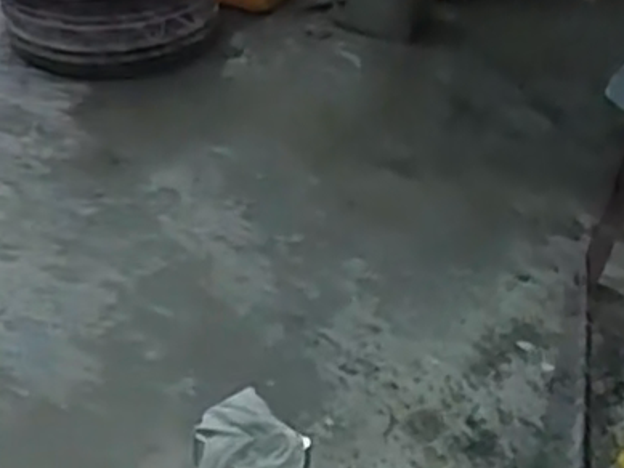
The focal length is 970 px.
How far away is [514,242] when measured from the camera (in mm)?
2161

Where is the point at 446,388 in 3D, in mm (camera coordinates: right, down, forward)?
(255, 293, 1820)

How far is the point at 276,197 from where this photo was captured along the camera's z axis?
231.5 cm

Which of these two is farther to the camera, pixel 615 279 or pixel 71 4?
pixel 71 4

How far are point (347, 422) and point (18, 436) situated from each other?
0.583 meters

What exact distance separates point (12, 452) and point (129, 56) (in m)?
1.293

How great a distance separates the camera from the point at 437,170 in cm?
235.7

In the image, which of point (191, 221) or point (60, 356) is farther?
point (191, 221)

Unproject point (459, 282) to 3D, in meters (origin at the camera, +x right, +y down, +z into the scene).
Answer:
(0.317, 0.105, 2.066)

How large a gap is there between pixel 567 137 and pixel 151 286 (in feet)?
3.582

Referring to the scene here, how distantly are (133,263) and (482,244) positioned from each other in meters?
0.768

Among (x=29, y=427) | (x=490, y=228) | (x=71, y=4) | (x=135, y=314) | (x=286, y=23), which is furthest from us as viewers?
(x=286, y=23)

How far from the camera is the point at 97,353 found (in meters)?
1.884

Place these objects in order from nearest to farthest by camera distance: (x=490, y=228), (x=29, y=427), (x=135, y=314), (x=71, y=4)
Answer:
(x=29, y=427) → (x=135, y=314) → (x=490, y=228) → (x=71, y=4)

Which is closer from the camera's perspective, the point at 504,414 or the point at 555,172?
the point at 504,414

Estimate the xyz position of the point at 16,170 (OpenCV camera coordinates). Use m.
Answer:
(-0.705, -0.152, 2.336)

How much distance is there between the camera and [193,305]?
1.952m

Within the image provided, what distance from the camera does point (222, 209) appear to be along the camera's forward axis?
89.97 inches

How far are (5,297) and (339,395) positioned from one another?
725mm

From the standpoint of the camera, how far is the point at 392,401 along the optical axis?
1.805 metres

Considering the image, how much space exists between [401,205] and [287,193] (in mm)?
277

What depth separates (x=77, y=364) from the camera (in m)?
1.861

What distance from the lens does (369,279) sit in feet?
6.760
